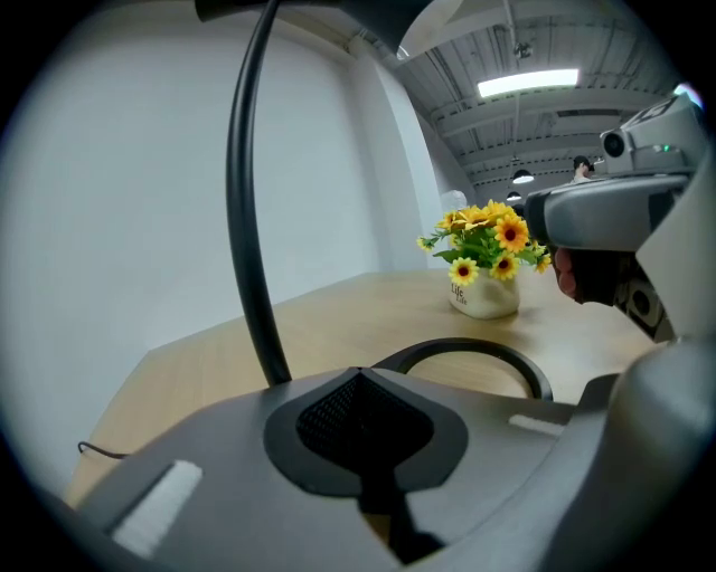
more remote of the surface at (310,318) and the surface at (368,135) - The surface at (368,135)
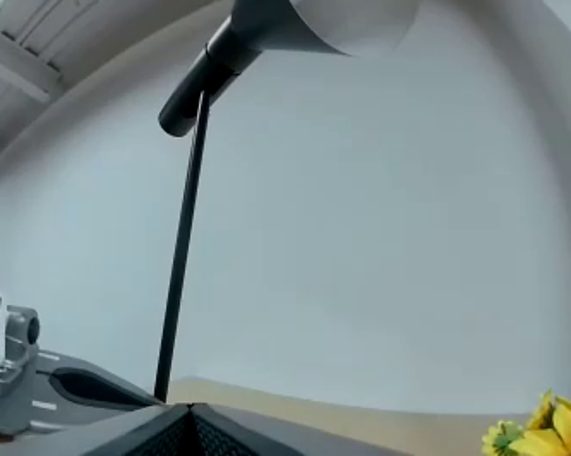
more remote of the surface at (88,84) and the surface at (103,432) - The surface at (88,84)
